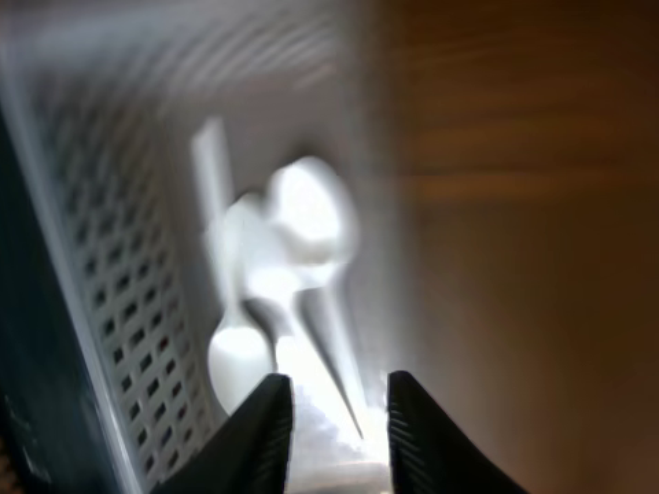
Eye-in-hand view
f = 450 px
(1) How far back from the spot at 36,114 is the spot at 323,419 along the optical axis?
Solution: about 11.8 cm
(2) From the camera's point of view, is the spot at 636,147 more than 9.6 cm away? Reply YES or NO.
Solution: YES
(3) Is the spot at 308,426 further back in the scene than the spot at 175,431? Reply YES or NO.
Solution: YES
